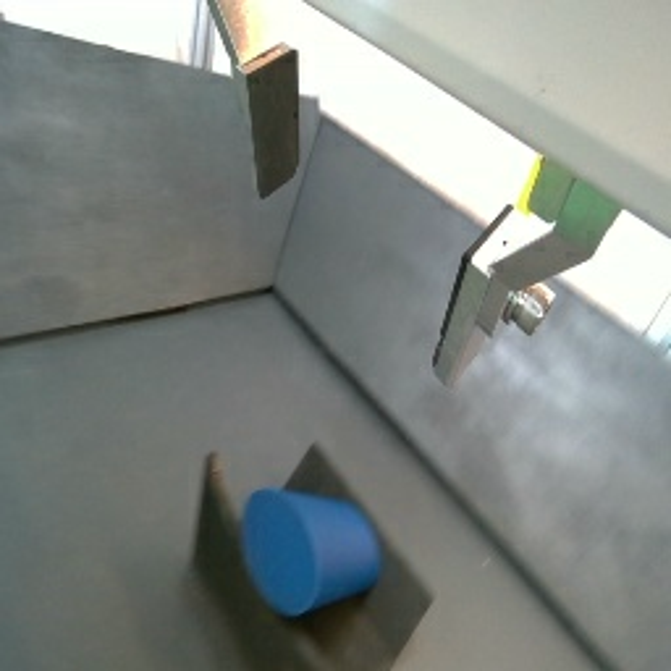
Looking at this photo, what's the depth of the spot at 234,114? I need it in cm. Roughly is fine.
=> 51 cm
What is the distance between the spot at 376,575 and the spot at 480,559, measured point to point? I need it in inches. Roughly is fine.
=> 5 in
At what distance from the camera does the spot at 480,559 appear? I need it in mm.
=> 351 mm
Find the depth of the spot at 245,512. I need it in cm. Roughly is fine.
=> 22 cm
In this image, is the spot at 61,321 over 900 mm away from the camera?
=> no
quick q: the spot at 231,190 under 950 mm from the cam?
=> yes
